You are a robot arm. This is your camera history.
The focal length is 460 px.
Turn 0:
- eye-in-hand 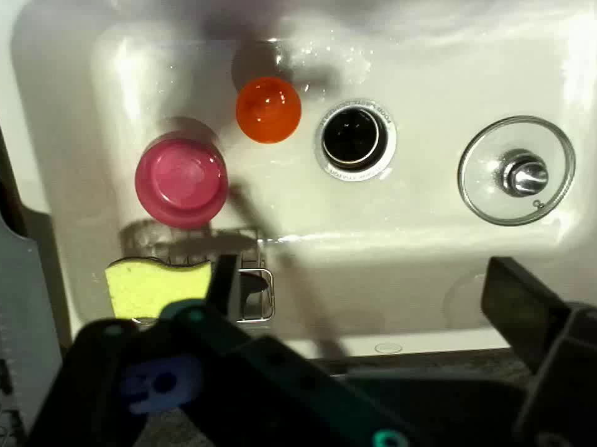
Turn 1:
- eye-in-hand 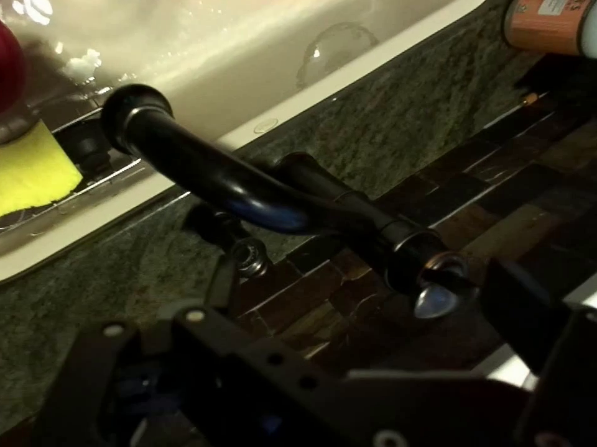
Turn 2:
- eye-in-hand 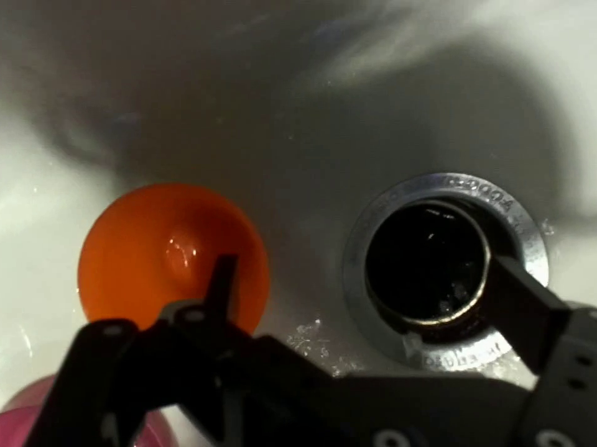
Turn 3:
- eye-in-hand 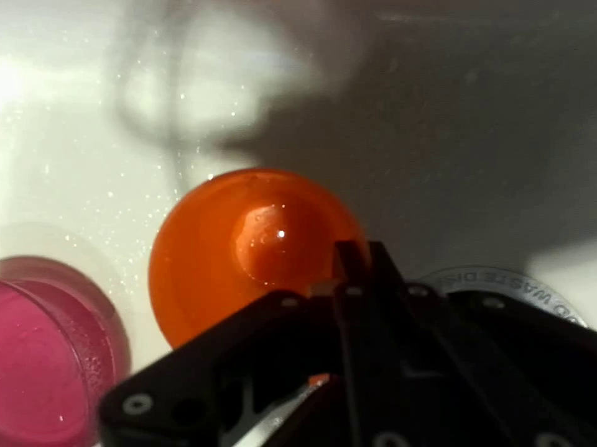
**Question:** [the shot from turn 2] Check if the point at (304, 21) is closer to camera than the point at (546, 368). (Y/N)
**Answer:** N.

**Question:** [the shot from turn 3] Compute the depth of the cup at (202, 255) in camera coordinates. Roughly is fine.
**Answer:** 19 cm.

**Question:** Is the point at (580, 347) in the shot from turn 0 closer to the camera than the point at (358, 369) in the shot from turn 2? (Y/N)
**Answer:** Y.

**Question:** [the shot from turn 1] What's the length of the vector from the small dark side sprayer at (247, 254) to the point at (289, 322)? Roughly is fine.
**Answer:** 13 cm.

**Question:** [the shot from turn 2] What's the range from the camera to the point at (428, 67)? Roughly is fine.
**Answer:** 26 cm.

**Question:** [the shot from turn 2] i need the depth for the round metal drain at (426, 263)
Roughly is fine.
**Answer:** 27 cm.

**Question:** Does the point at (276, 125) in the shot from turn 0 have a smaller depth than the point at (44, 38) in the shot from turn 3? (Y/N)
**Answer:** N.

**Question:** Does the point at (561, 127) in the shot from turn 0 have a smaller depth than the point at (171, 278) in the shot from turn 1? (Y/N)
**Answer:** N.

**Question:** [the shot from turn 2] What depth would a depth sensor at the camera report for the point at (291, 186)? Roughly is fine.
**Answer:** 26 cm.

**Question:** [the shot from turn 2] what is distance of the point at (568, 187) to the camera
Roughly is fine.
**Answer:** 26 cm.

